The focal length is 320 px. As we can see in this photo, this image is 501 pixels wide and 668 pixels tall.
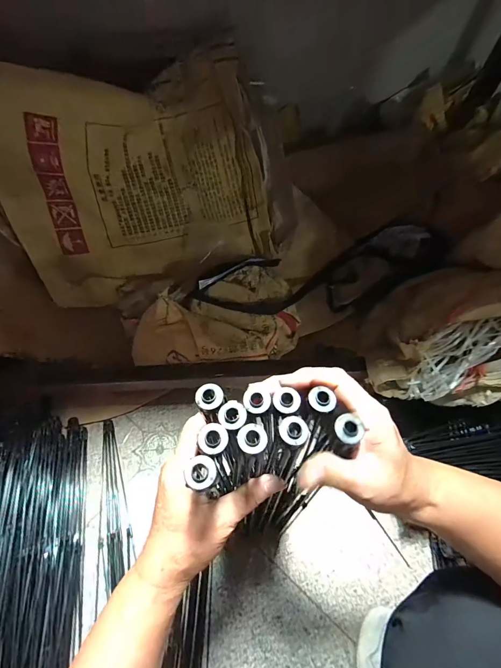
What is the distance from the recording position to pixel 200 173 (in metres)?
0.793

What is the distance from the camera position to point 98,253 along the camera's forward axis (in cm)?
71.3

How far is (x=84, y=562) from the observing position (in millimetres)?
592

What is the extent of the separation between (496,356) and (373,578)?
47.9 cm

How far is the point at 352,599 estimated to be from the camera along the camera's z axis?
593 mm

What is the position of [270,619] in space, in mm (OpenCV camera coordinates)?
(36, 506, 567)

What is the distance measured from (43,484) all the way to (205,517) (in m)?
0.551

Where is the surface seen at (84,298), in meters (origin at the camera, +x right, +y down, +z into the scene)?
(-0.358, -0.077, 0.689)

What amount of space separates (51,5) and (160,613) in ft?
4.017

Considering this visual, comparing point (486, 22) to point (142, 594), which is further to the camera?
point (486, 22)

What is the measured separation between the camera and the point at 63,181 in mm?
656

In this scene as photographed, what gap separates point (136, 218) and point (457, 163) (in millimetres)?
720

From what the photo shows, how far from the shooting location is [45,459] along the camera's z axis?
642 millimetres

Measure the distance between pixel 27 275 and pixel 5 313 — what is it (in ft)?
0.288

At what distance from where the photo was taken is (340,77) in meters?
0.862

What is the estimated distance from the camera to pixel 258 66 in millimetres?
854

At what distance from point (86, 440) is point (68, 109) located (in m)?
0.674

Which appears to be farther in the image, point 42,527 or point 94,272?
point 94,272

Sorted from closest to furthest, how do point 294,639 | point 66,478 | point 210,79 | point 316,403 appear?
1. point 316,403
2. point 294,639
3. point 66,478
4. point 210,79

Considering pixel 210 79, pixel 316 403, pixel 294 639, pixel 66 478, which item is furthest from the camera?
pixel 210 79

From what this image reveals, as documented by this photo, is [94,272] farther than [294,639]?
Yes

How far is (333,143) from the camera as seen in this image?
894 millimetres

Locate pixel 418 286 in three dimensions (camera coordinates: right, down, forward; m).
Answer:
(0.374, -0.105, 0.711)
